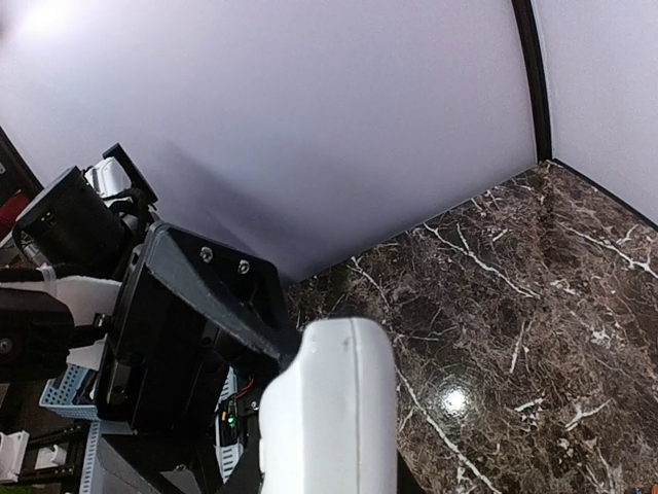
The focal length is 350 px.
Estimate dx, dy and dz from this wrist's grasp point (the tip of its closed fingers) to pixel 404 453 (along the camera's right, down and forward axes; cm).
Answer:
(10.7, 20.7, 29.1)

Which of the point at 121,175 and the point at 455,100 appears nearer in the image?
the point at 121,175

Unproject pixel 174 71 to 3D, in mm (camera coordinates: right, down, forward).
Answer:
(-236, -287, 492)

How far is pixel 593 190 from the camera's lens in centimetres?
54.8

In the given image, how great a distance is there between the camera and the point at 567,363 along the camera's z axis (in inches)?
14.51

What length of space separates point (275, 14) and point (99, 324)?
533 millimetres

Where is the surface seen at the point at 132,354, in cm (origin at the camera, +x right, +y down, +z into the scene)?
(-8.7, 4.9, 14.3)

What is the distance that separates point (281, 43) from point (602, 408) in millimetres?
700

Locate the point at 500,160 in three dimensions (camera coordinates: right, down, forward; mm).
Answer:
(410, -199, 712)

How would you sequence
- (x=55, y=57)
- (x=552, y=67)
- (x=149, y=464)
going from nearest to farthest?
(x=149, y=464), (x=55, y=57), (x=552, y=67)

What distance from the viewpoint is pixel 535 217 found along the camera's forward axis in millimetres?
575

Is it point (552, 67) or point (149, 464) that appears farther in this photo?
point (552, 67)

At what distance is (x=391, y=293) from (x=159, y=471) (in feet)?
1.67

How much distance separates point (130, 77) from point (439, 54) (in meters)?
0.55

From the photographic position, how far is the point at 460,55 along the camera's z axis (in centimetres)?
57.3

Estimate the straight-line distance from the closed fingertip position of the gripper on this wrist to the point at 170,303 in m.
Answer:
0.10

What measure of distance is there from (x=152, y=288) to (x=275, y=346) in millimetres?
75

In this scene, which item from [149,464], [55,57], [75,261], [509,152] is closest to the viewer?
[149,464]

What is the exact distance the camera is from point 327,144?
2.036ft

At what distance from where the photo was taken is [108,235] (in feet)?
0.65

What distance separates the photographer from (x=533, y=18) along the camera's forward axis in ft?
1.69

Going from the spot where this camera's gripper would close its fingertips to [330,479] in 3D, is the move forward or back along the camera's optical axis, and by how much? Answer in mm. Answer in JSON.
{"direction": "back", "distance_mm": 38}

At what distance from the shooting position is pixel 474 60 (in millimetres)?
583

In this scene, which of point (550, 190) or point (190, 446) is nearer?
point (190, 446)

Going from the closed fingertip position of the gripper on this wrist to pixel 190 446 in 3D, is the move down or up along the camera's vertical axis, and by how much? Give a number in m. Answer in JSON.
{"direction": "down", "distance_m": 0.055}

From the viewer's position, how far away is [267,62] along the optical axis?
520 mm

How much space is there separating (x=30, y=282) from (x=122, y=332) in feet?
0.16
